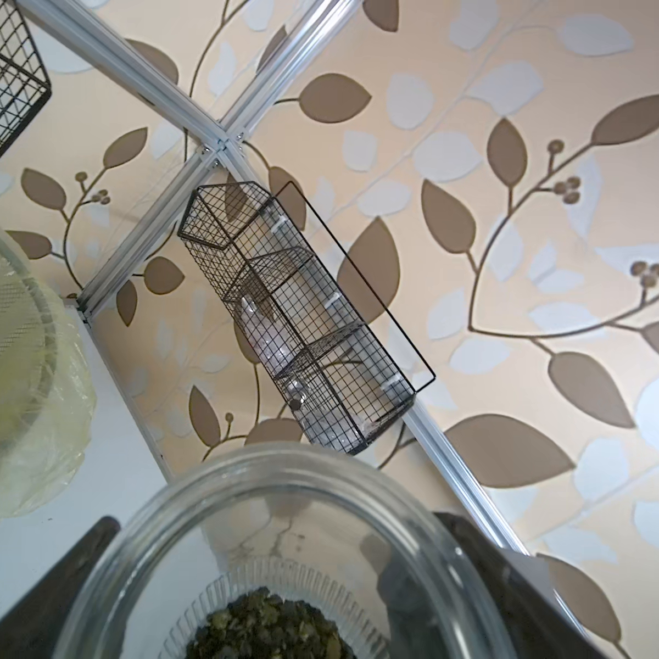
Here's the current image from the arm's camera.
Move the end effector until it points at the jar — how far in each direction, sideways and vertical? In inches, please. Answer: Left 0.1 in; up 0.7 in
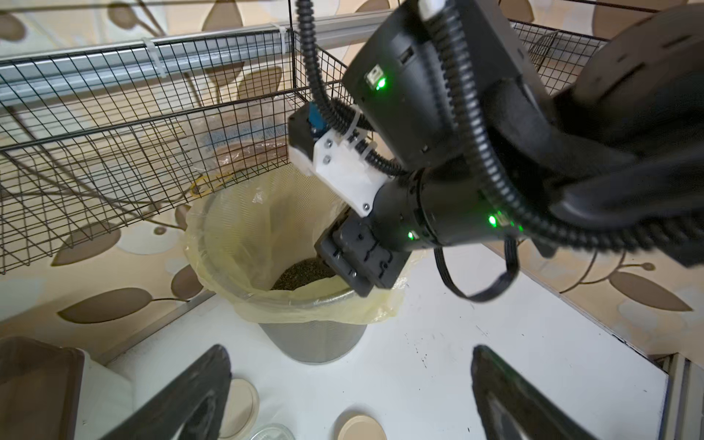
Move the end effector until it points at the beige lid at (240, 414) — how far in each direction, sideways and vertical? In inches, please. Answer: Left 6.9 in; down 13.8 in
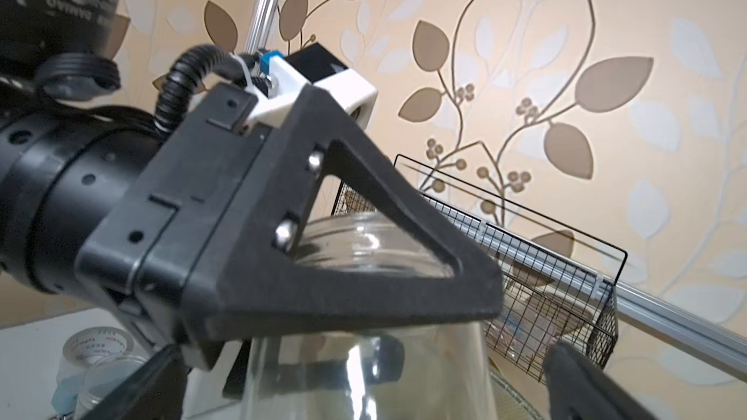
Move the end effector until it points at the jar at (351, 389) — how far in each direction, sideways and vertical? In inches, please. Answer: Left 0.1 in; down 0.3 in
